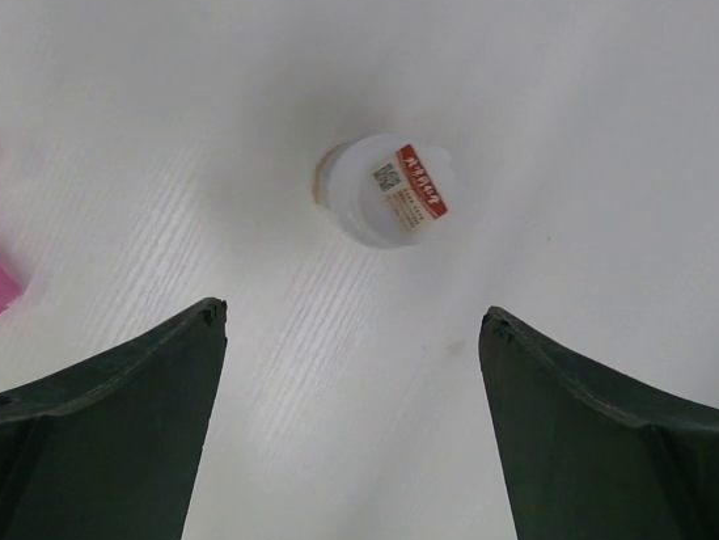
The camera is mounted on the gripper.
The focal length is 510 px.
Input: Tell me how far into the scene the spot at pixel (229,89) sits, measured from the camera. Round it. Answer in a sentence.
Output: From the viewpoint of this photo, the spot at pixel (229,89) is 27 centimeters away.
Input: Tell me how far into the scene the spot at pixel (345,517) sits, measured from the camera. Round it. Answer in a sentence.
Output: From the viewpoint of this photo, the spot at pixel (345,517) is 34 centimeters away.
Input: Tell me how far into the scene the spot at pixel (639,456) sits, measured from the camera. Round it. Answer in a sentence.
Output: From the viewpoint of this photo, the spot at pixel (639,456) is 6 centimeters away.
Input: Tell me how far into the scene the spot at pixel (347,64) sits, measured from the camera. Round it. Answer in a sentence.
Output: From the viewpoint of this photo, the spot at pixel (347,64) is 28 centimeters away.
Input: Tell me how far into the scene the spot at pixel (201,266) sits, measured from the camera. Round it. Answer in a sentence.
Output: From the viewpoint of this photo, the spot at pixel (201,266) is 29 centimeters away.
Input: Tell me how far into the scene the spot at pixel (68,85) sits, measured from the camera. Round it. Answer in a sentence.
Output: From the viewpoint of this photo, the spot at pixel (68,85) is 26 centimeters away.
